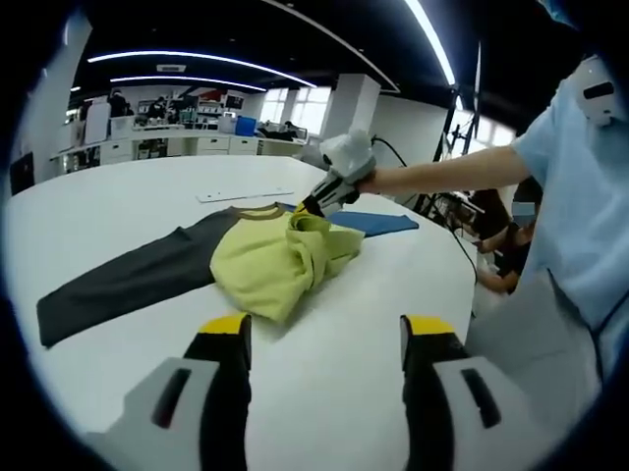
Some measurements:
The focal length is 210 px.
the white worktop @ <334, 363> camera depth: 182 millimeters
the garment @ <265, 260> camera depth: 298 millimeters
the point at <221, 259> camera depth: 274 millimeters
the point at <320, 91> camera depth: 5060 millimeters
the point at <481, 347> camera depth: 201 millimeters
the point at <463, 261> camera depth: 494 millimeters
